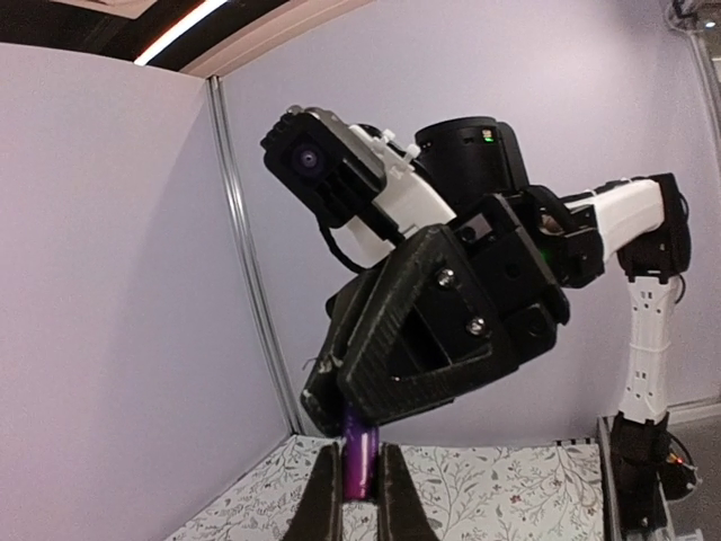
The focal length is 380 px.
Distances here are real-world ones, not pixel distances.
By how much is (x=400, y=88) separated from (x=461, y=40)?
15.3 cm

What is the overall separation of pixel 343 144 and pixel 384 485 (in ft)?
0.41

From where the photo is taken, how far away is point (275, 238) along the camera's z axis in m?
0.88

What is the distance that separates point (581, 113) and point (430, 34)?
316mm

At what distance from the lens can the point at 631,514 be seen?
0.37 metres

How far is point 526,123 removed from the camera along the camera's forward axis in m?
0.60

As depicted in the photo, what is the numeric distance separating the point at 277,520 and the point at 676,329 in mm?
811

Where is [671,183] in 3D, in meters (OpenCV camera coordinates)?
(0.355, -0.093, 0.328)

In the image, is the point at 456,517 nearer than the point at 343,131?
No

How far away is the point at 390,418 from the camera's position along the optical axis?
0.10 m

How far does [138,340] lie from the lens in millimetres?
622

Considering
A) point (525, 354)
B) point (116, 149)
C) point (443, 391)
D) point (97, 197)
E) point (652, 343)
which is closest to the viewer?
point (443, 391)

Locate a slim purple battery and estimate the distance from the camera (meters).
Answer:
(358, 457), 0.087 meters

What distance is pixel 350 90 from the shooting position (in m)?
0.73

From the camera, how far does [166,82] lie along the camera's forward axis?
747mm

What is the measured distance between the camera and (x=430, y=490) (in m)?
0.59

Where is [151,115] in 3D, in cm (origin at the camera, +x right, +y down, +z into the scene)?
(-44.5, -32.4, 70.6)

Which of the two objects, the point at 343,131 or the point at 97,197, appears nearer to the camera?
the point at 343,131
